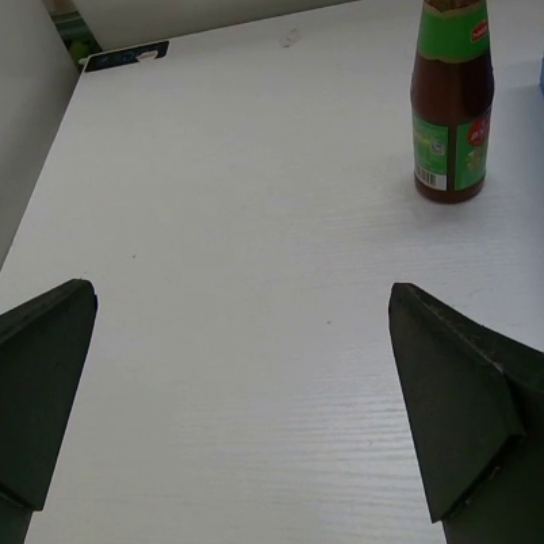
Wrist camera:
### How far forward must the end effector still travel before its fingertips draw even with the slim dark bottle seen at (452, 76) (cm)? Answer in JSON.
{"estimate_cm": 19.7}

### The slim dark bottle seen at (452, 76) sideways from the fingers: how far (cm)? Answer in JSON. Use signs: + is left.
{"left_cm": -12.2}

